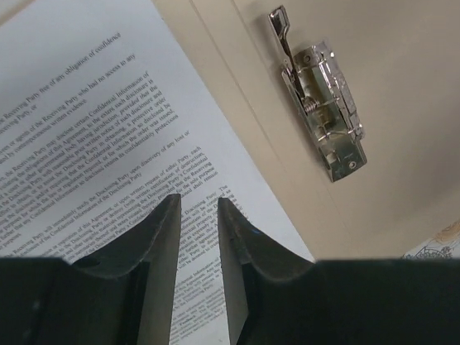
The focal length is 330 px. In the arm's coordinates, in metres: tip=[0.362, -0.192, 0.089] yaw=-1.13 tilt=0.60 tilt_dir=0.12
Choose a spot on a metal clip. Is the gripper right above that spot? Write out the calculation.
Metal clip: at (313, 78)
Where the gripper would land: (178, 160)
Gap right in the image: about 0.081 m
Gap up in the image: about 0.052 m
Image right, in the arm's axes = (cos(yaw), sin(yaw)) = (cos(-1.13), sin(-1.13)) = (0.427, -0.904)
Image up, in the arm's axes = (-sin(yaw), cos(yaw)) = (0.904, 0.427)
Move = gap right * image right + gap up * image up = 0.081 * (0.427, -0.904) + 0.052 * (0.904, 0.427) = (0.082, -0.051) m
Goal = tip + move = (0.362, -0.192) + (0.082, -0.051) = (0.444, -0.243) m
Length of the move = sqrt(0.082^2 + (-0.051)^2) = 0.097 m
Lined up (within 0.02 m)? 0.097 >= 0.02, so no
